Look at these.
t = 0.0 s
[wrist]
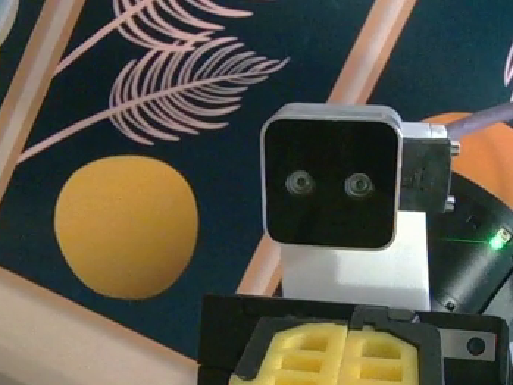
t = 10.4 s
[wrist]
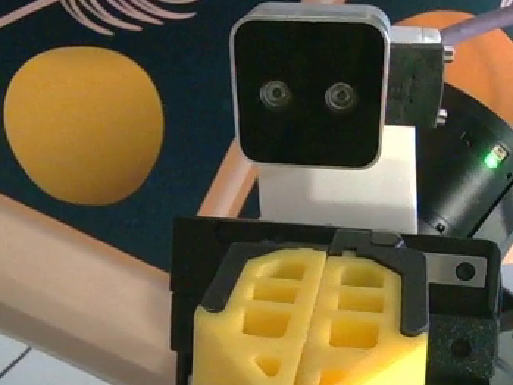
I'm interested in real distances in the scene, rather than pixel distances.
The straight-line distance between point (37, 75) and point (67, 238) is 18.5 cm.
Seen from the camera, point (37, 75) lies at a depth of 67.7 cm.
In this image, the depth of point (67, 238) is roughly 70.4 cm.
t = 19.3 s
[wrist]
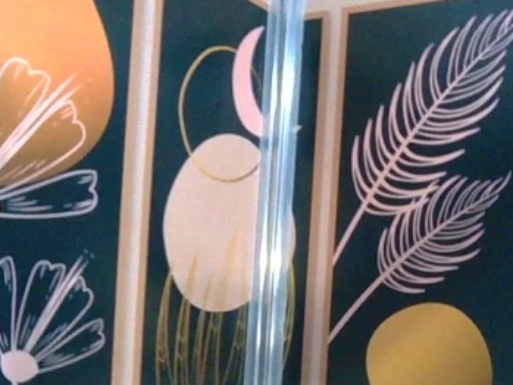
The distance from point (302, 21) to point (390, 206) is 32.0 cm.
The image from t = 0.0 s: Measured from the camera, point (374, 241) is 18.2 cm away.
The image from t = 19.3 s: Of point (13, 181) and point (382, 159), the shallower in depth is point (13, 181).
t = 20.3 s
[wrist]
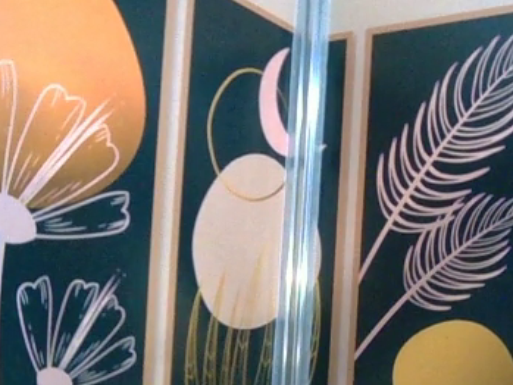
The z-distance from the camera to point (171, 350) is 71.8 cm.
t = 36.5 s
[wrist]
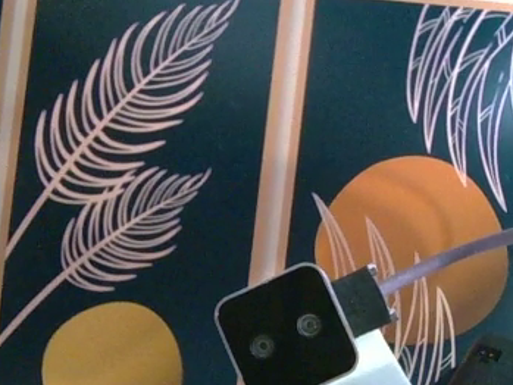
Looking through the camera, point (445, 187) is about 68.9 cm away.
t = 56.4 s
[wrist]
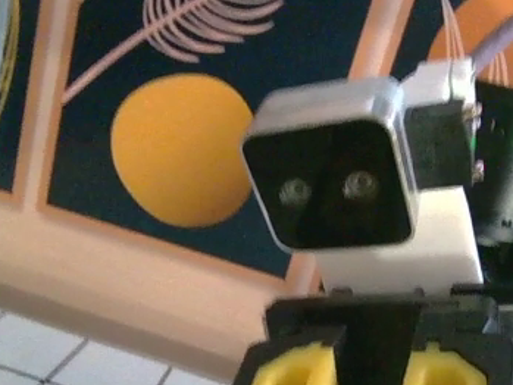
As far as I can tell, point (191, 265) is 72.4 cm from the camera.
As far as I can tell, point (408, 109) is 14.3 cm from the camera.
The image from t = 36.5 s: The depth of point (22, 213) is 75.9 cm.
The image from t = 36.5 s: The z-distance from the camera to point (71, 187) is 75.4 cm.
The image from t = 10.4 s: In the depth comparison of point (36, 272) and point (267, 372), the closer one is point (267, 372).
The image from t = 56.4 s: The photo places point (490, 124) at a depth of 21.5 cm.
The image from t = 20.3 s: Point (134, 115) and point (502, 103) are 45.8 cm apart.
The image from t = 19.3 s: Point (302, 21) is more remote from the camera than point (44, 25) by 29.5 cm.
